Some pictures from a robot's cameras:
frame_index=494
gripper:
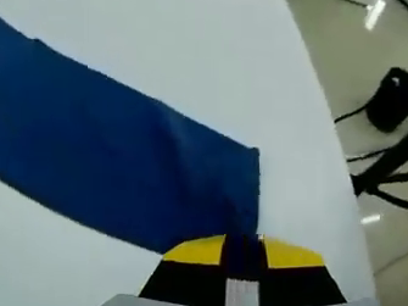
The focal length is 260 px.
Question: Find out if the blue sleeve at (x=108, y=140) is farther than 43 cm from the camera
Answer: no

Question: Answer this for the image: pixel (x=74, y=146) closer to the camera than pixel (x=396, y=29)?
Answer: yes

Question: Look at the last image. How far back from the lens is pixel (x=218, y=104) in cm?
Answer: approximately 20.4 cm

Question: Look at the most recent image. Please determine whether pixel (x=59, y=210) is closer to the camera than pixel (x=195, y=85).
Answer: yes

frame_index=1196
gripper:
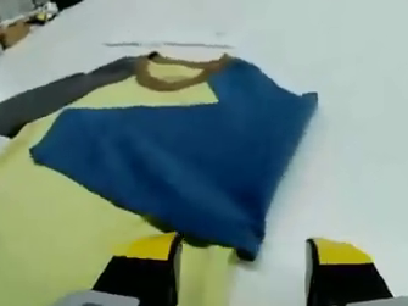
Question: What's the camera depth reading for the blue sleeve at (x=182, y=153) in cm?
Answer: approximately 21.1 cm

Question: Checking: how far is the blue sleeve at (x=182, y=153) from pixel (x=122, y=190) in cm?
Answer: approximately 5.9 cm

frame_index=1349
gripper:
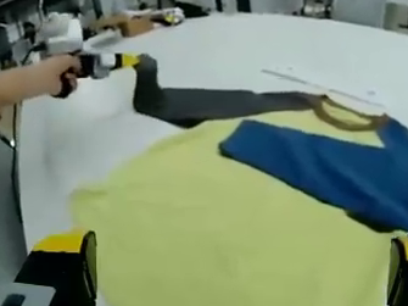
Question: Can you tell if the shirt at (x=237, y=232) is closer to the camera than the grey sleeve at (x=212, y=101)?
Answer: yes

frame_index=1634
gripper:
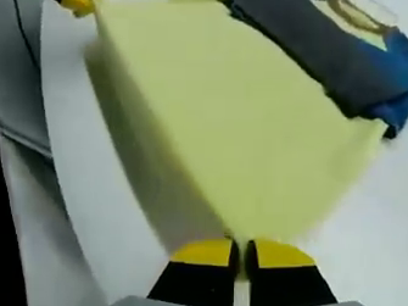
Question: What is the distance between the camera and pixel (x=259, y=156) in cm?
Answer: approximately 19.5 cm

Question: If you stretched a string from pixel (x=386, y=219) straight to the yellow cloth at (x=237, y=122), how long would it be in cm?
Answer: approximately 15.5 cm

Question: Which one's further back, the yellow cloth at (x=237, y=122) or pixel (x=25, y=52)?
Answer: pixel (x=25, y=52)

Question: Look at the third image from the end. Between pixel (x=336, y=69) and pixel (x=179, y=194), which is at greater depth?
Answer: pixel (x=336, y=69)

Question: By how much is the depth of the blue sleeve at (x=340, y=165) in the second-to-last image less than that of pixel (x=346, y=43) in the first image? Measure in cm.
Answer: 129.2 cm

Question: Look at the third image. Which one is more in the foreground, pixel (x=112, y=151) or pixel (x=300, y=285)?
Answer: pixel (x=300, y=285)

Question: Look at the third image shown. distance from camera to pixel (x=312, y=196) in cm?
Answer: approximately 26.9 cm

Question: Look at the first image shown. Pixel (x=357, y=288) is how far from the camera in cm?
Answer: approximately 13.6 cm

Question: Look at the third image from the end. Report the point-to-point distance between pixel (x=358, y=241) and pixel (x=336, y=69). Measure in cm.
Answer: approximately 19.5 cm

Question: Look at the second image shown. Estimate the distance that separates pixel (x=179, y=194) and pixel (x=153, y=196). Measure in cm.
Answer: approximately 2.3 cm

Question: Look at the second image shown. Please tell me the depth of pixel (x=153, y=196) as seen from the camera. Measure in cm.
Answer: approximately 19.1 cm

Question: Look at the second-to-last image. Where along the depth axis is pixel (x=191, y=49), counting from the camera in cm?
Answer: approximately 81.6 cm

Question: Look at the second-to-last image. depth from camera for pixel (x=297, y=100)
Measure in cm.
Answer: approximately 43.0 cm

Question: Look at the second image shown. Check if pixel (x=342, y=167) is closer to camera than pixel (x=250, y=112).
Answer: yes

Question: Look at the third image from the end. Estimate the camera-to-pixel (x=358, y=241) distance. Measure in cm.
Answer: approximately 13.3 cm

